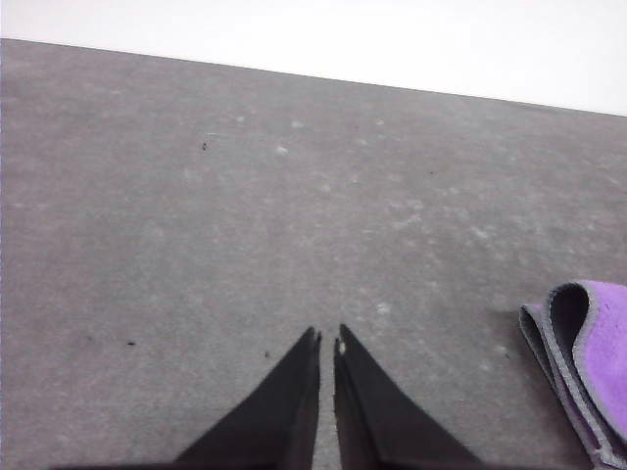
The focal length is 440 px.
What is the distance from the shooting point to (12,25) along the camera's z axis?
0.622 metres

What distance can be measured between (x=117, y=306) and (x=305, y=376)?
0.682ft

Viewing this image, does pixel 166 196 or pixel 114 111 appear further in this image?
pixel 114 111

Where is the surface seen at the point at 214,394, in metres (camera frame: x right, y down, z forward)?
(-0.057, 0.082, 0.228)

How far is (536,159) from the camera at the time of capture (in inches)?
22.10

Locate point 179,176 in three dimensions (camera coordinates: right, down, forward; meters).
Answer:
(-0.130, -0.051, 0.396)

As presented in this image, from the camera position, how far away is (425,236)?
1.246ft

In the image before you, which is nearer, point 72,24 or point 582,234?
point 582,234

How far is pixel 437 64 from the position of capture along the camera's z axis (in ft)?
2.305

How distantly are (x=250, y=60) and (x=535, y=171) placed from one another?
0.435m

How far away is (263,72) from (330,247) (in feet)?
1.420

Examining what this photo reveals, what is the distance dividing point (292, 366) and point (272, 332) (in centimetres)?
17.2

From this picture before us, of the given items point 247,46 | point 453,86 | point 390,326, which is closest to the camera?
point 390,326

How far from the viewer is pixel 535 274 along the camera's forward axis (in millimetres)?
357

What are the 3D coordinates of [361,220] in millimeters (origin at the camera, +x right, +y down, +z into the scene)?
(30, -12, 384)

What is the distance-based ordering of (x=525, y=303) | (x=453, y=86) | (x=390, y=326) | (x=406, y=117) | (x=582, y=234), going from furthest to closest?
(x=453, y=86) > (x=406, y=117) > (x=582, y=234) > (x=525, y=303) > (x=390, y=326)

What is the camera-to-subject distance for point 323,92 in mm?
651

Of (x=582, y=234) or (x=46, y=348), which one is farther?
(x=582, y=234)

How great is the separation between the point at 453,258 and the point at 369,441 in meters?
0.302

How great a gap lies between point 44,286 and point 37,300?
1.2 centimetres

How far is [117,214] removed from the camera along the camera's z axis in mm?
337

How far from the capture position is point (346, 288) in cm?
31.0

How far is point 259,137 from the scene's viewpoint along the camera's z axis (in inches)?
19.27
